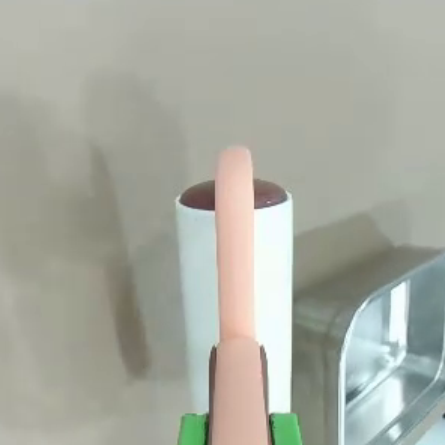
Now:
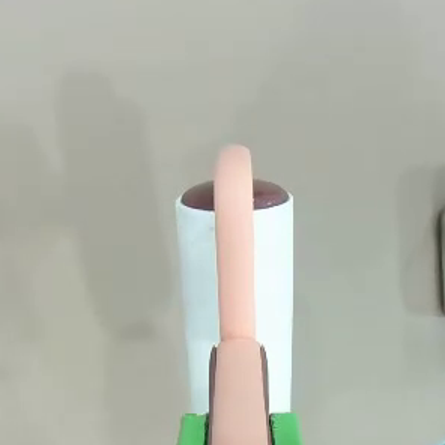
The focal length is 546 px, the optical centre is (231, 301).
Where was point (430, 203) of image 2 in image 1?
hidden
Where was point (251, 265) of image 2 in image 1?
moved
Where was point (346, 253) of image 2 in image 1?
[107, 428]
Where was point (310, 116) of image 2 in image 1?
[13, 232]
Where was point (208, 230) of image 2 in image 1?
moved
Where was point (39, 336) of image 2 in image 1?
out of view
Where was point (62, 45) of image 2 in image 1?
out of view
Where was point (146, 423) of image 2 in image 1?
out of view
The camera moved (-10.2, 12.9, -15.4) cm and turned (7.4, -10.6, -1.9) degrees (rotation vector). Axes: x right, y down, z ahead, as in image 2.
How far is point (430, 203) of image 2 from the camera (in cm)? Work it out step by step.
Match in image 1: hidden, so can't triangulate
Depth by eye ≈ 46.0 cm
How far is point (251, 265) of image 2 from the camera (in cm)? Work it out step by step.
Match in image 1: it moved, so can't triangulate
Depth by eye ≈ 16.2 cm
